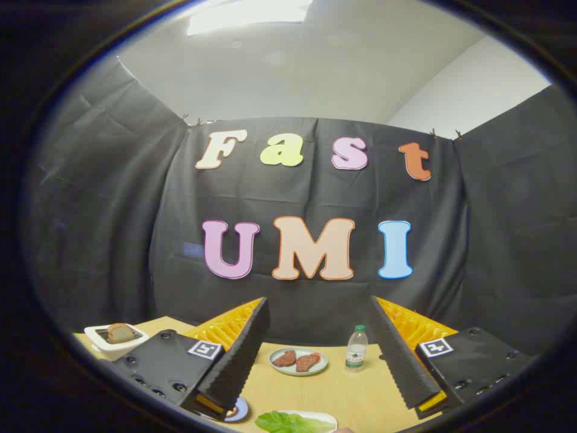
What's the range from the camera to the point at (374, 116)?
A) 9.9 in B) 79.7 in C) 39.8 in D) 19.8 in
B) 79.7 in
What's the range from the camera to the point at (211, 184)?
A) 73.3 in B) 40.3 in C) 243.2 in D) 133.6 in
B) 40.3 in
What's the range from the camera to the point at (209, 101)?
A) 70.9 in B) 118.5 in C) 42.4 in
A) 70.9 in
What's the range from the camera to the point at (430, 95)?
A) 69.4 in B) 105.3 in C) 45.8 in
C) 45.8 in
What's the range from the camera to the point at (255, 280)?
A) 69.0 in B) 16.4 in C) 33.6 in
C) 33.6 in
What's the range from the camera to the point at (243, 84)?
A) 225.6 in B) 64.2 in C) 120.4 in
B) 64.2 in
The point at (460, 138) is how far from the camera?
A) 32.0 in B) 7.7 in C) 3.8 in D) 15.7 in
A) 32.0 in
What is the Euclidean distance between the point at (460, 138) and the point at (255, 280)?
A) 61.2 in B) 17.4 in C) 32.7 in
A) 61.2 in
